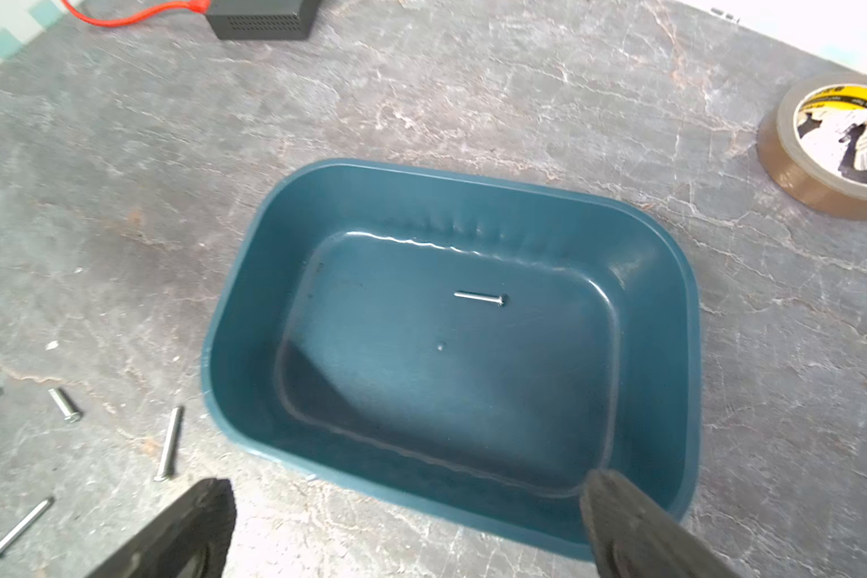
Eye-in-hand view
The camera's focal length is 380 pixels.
**Question:** Report the depth value at the single screw at 484,298. [millimetres] A rough figure will do. Return JSON.
**Answer:** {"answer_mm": 265}

**Question:** Is my end effector aligned on the single screw at 484,298 inside 30 mm? Return JSON.
**Answer:** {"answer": false}

